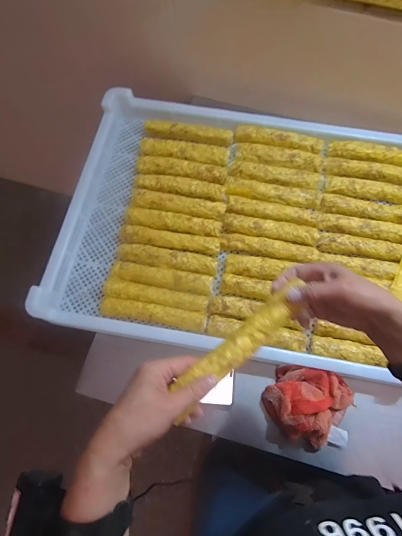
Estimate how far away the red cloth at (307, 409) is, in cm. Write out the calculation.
Endpoints: (275, 371), (343, 415)
Physical span ≈ 15.2 cm
Span in pixels = √((343 − 275)² + (415 − 371)²) = 81 px
Focal length ≈ 300 px
Distance from the camera = focal length × physical span ÷ span in pixels = 300 × 15.2 ÷ 81 = 56.3 cm
